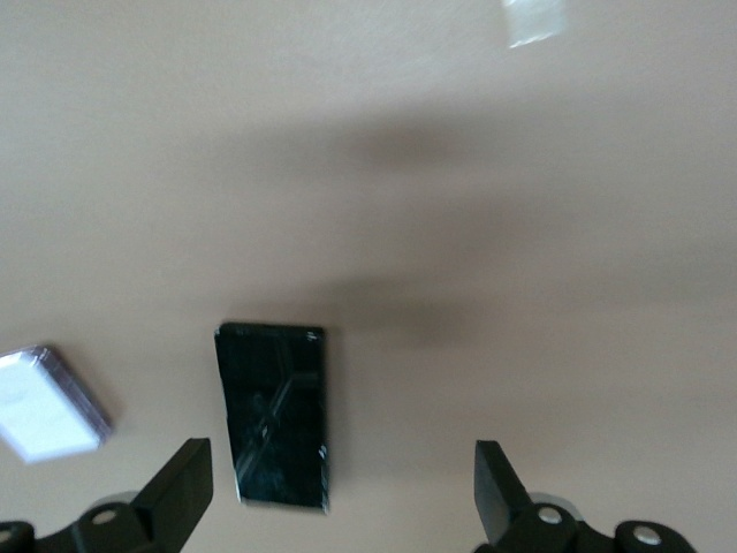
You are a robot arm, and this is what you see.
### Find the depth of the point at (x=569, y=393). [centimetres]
About 29.3 centimetres.

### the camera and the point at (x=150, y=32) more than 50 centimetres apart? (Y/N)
N

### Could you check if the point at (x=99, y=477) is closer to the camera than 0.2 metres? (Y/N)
N

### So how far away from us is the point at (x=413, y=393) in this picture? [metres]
0.304 metres from the camera.

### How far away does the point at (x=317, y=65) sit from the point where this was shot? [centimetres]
Maybe 22.2 centimetres.

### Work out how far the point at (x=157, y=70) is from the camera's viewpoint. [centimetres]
Somewhere near 23.0 centimetres.

